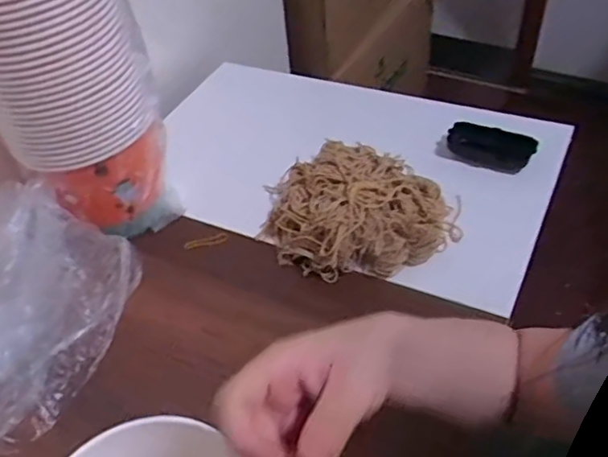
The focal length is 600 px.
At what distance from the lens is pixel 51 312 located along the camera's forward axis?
63.4cm

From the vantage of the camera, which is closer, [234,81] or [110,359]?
[110,359]

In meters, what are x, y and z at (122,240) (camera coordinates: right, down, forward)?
(-0.205, 0.014, 0.678)

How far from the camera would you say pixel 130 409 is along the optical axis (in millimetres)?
616

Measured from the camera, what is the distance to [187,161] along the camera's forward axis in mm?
1132

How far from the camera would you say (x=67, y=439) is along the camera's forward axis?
0.581 metres

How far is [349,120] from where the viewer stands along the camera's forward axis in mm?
1010

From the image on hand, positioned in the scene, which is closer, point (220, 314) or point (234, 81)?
point (220, 314)

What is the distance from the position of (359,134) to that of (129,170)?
44.8cm

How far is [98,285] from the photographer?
0.662 meters

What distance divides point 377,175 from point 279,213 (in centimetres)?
12.6

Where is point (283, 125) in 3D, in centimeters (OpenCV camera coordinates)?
(-3.6, -18.1, 105.2)

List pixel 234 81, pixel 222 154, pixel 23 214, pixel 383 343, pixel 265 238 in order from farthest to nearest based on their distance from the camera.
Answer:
pixel 222 154 > pixel 234 81 > pixel 265 238 > pixel 23 214 > pixel 383 343

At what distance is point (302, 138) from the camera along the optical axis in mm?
1068

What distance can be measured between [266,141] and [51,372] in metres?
0.599

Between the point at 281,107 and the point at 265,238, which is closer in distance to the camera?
the point at 265,238

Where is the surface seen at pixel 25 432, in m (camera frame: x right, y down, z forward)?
(-0.262, 0.191, 0.564)

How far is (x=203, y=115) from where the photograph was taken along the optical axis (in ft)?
3.493

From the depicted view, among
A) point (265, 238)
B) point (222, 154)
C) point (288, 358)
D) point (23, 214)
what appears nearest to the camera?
point (288, 358)

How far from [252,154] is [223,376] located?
1.855ft

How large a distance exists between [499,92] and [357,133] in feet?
4.960

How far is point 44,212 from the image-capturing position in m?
0.669

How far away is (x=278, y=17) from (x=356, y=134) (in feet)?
2.082
